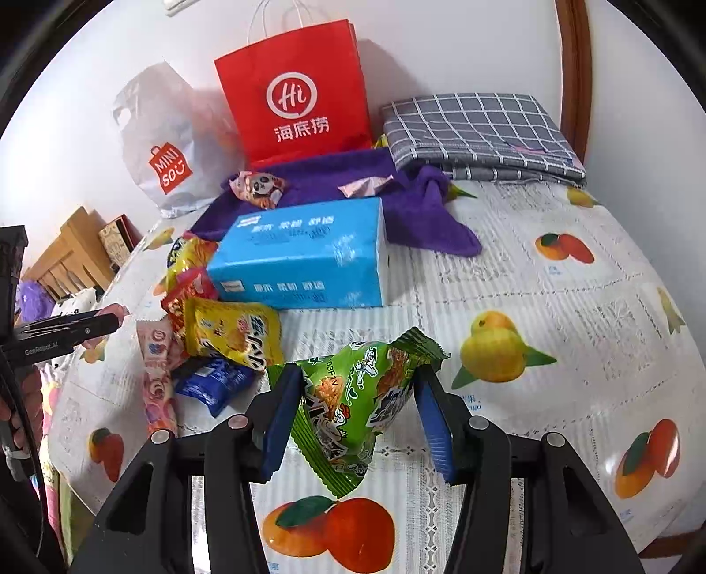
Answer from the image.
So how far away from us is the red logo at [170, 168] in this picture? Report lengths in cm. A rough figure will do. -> around 39 cm
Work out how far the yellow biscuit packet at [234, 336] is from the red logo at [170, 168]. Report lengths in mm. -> around 438 mm
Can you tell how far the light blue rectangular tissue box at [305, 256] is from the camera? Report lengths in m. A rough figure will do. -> around 0.20 m
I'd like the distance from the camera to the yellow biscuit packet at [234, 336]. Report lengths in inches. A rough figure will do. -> around 7 in
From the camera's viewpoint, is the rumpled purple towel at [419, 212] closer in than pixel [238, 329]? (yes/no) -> no
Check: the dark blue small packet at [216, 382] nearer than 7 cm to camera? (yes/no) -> no
